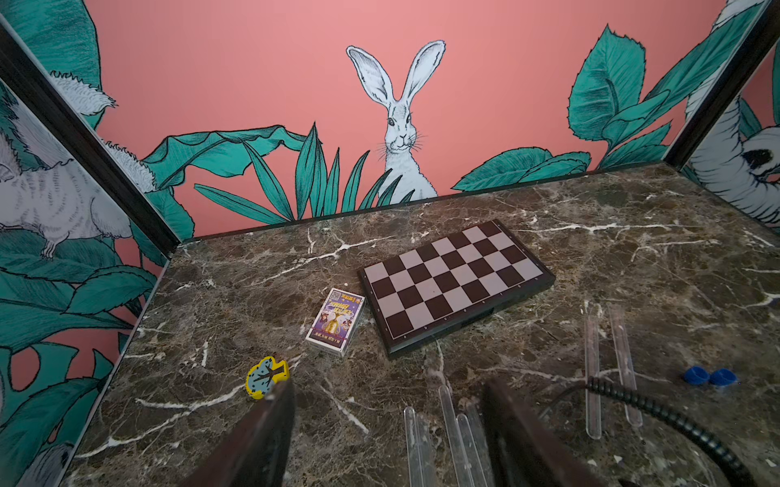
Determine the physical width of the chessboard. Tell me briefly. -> Roughly 0.146m.
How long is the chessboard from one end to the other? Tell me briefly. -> Looks like 0.278m.
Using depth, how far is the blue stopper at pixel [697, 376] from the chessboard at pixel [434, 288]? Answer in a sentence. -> It's about 0.322m.
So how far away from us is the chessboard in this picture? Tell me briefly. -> Around 0.424m.
